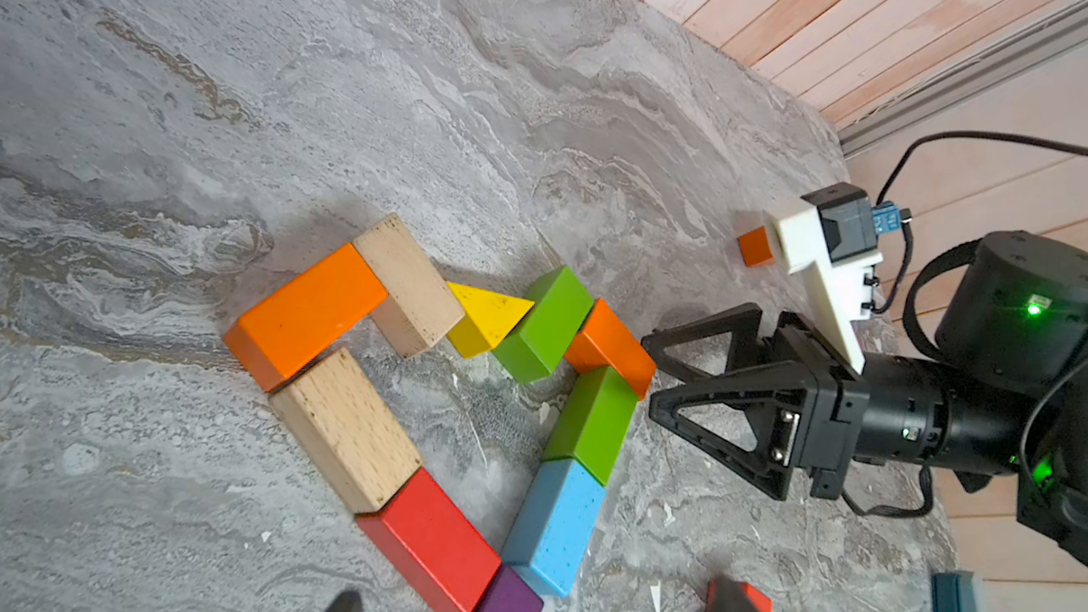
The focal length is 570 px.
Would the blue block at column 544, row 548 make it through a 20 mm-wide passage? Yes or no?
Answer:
No
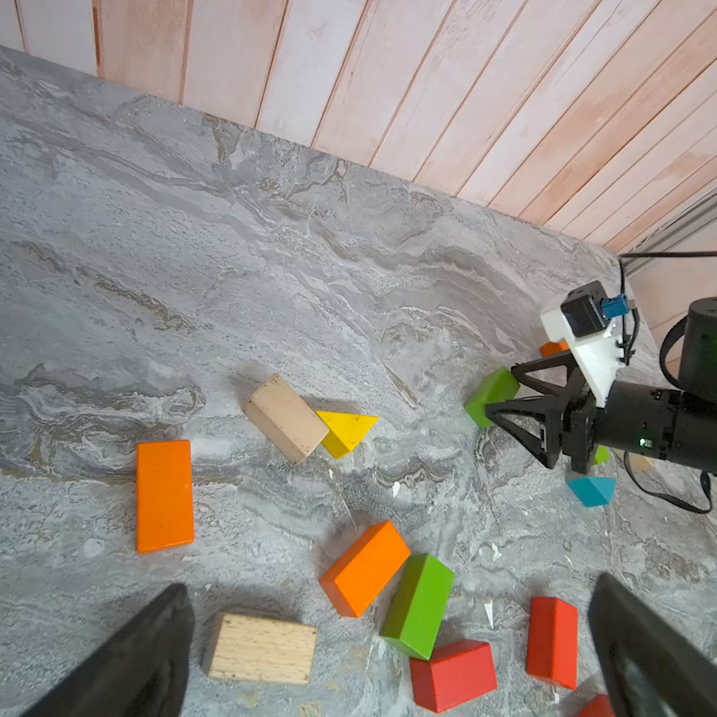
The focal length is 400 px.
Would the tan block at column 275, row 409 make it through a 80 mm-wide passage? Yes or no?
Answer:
Yes
